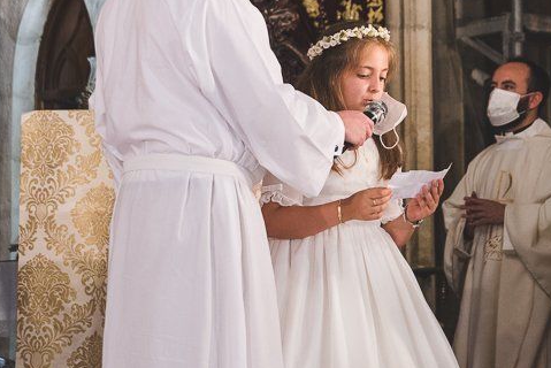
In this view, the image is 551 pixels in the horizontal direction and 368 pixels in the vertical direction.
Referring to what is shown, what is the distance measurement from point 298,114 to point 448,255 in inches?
99.5

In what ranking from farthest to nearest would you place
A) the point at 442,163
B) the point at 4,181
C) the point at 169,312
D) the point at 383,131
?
1. the point at 4,181
2. the point at 442,163
3. the point at 383,131
4. the point at 169,312

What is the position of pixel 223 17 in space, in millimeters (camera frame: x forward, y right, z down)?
(2786, -120, -387)

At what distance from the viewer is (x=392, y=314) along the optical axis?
3376mm

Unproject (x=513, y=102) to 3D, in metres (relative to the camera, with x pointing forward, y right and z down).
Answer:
(5.04, 1.00, -0.34)

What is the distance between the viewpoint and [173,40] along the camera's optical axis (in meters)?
2.80

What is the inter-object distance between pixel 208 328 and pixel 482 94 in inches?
123

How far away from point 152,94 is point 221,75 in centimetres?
17

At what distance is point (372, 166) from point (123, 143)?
1.00 m

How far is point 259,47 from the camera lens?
2812mm

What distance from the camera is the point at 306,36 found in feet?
19.1

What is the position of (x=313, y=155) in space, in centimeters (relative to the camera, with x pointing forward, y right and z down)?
(283, 9, -7)

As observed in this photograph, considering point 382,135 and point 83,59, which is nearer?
point 382,135

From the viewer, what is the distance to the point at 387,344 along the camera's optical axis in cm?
330

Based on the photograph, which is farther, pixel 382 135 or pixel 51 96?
pixel 51 96

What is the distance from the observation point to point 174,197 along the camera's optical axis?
282cm

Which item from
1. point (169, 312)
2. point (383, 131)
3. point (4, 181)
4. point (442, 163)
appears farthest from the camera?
point (4, 181)

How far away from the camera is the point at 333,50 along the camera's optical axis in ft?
12.3

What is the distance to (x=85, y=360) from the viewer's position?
394cm

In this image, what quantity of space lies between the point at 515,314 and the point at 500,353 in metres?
0.17

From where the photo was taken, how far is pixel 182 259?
2802 mm

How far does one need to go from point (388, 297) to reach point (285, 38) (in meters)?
2.56

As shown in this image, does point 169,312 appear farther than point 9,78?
No
